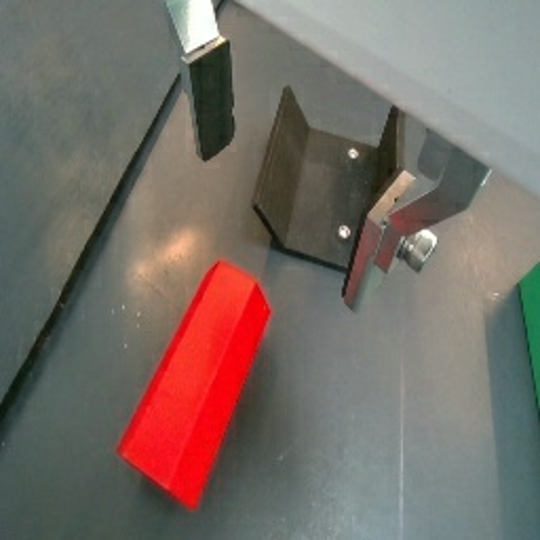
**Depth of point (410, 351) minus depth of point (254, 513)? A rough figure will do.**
2 in.

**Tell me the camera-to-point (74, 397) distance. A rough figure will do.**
8 in.

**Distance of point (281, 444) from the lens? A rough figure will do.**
8 in.

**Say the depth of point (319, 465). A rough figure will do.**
8 in.

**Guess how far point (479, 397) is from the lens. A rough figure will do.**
9 in.

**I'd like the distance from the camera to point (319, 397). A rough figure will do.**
9 in.

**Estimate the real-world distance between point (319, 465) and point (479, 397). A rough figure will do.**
5 in.

